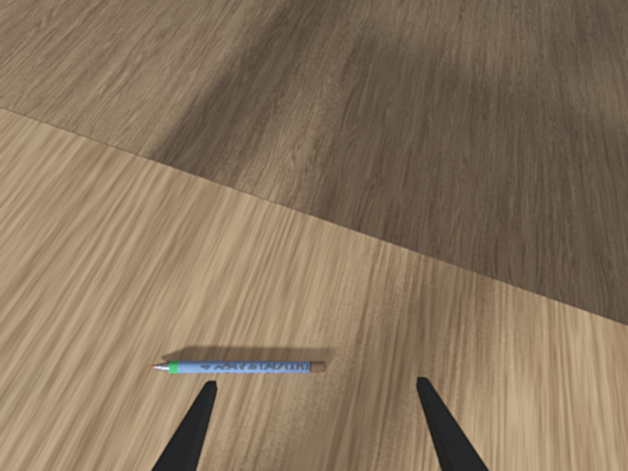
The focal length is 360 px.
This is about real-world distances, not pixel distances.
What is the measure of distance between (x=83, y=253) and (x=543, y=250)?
4.277 ft

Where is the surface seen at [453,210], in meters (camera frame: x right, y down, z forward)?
(0.464, -0.083, 1.182)

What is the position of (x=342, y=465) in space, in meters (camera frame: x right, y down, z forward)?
(0.021, 0.170, 0.263)

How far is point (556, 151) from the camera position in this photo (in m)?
1.405

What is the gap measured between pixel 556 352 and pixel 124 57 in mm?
1396

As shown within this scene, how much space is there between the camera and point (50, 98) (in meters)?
1.063

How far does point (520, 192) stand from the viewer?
127.4 cm

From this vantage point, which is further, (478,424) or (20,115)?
(20,115)

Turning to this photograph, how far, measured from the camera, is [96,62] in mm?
1153

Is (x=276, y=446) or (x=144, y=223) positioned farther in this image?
(x=144, y=223)

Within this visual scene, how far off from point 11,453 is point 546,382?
16.36 inches

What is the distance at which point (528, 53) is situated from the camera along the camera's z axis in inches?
65.14

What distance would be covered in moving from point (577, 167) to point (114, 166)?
162.4cm

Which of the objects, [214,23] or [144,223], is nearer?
[144,223]

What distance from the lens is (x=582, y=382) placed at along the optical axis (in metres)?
0.329

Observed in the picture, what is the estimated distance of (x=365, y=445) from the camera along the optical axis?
272 millimetres

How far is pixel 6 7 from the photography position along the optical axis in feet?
3.856
